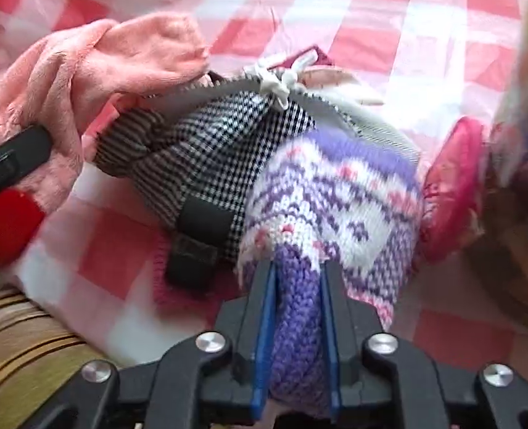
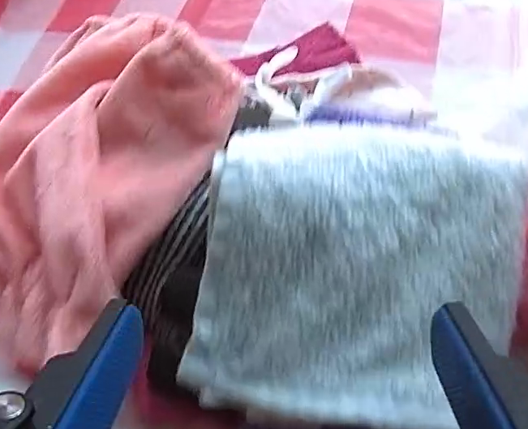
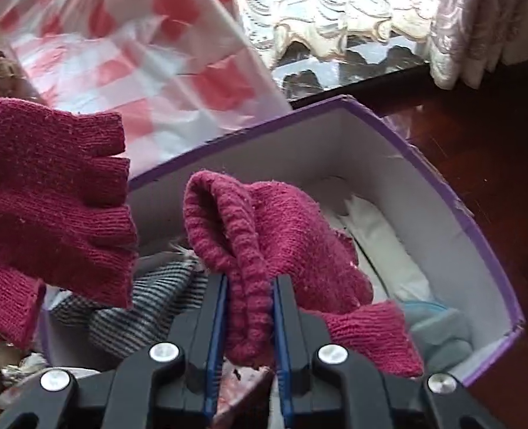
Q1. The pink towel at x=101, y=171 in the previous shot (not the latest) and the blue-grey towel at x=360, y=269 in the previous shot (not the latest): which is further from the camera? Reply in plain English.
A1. The pink towel, I'd say.

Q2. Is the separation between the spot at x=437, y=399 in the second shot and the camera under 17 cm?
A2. Yes

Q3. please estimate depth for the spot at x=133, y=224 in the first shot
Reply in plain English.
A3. Depth: 25.0 cm.

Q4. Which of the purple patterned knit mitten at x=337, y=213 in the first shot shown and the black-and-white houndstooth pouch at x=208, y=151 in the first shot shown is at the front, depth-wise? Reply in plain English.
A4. The purple patterned knit mitten.

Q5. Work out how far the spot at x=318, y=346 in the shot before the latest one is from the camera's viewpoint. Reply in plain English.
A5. Roughly 14.3 cm.

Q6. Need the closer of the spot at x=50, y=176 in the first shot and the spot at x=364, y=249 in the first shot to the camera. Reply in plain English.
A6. Pretty sure it's the spot at x=364, y=249 in the first shot.

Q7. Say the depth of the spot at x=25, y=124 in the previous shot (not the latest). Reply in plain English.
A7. Estimated at 18.5 cm.

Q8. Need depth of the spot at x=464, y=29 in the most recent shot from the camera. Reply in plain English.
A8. About 79.3 cm from the camera.

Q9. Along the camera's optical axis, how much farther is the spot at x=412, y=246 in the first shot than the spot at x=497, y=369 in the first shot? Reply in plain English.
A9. The gap is 8.3 cm.

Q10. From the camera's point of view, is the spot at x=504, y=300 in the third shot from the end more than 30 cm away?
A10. No

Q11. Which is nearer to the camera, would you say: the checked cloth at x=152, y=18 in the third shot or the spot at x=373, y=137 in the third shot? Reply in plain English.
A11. I'd say the spot at x=373, y=137 in the third shot.

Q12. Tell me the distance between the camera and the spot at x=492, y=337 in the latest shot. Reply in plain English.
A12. That's 21.5 cm.

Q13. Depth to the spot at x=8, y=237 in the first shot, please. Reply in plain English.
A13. Roughly 25.0 cm from the viewpoint.

